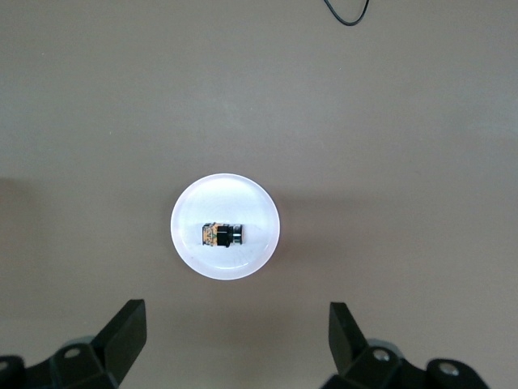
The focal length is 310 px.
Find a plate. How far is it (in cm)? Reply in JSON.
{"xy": [229, 198], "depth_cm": 53.6}
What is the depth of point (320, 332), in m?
0.574
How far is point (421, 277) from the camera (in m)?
0.561
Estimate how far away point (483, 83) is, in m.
0.513
